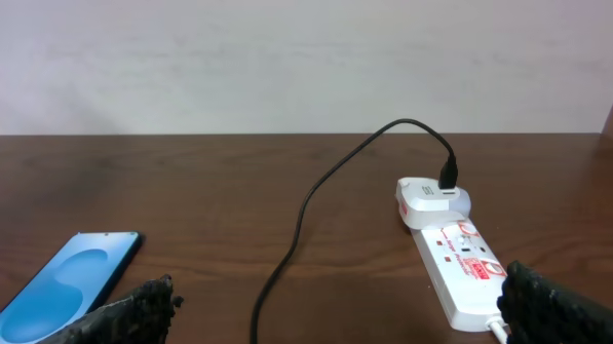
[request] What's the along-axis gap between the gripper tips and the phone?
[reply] 15.1 centimetres
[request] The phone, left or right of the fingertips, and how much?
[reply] left 22.8 centimetres
